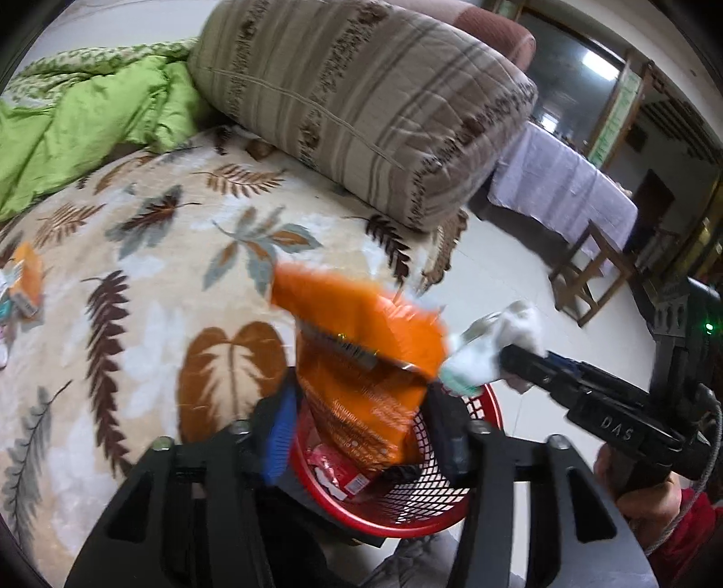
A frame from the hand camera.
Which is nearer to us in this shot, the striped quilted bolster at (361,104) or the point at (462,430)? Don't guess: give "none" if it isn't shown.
The point at (462,430)
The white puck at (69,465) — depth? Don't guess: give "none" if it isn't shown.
none
